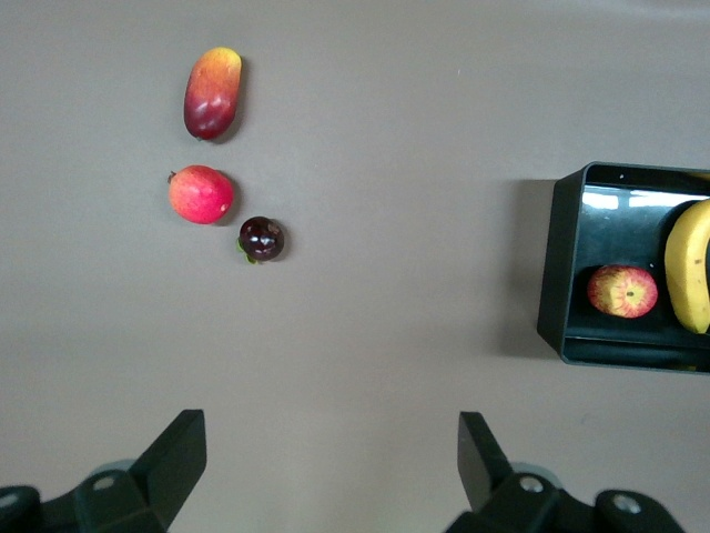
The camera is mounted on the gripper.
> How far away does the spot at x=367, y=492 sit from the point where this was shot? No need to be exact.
Approx. 65 centimetres
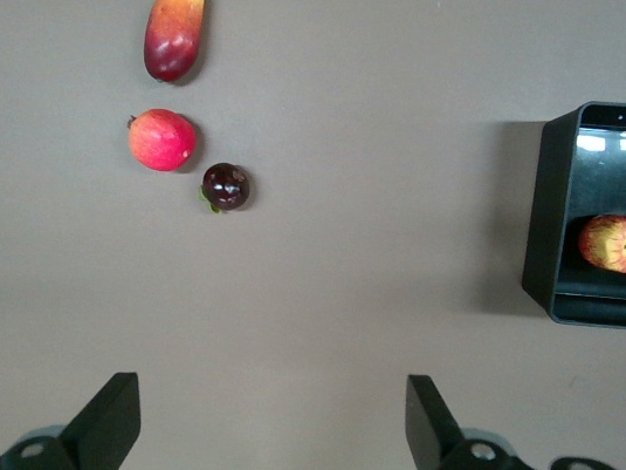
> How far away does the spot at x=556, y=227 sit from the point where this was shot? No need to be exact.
Approx. 51 centimetres
